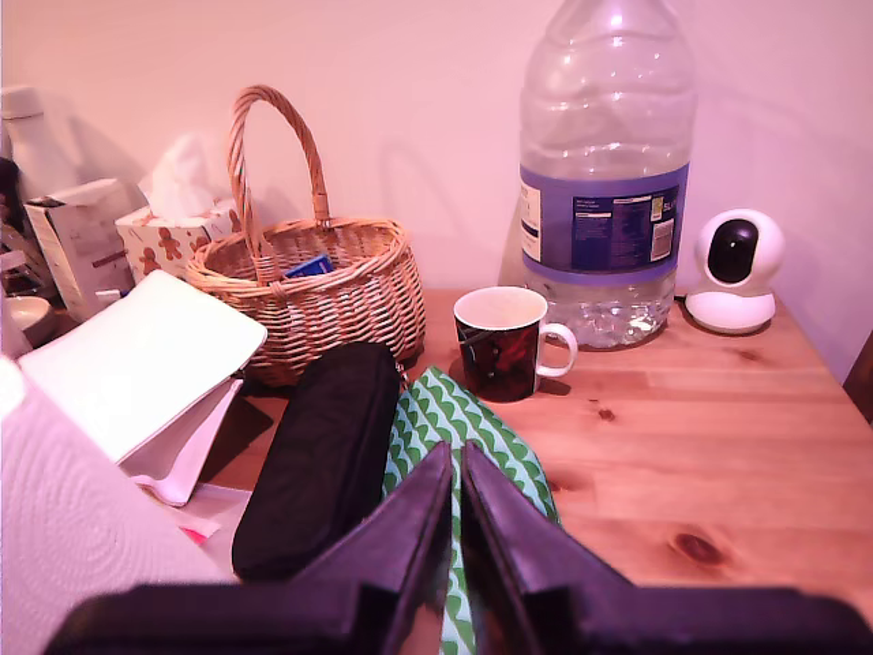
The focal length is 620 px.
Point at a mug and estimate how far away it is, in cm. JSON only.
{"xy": [501, 333], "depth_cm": 50.3}
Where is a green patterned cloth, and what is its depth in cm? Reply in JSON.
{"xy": [438, 410], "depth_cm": 45.5}
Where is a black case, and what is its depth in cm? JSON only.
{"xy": [319, 483], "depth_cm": 38.2}
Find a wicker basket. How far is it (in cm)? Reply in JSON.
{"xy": [368, 300], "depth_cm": 53.8}
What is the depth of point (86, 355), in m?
0.53
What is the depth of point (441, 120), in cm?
67.0
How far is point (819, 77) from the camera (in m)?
0.58
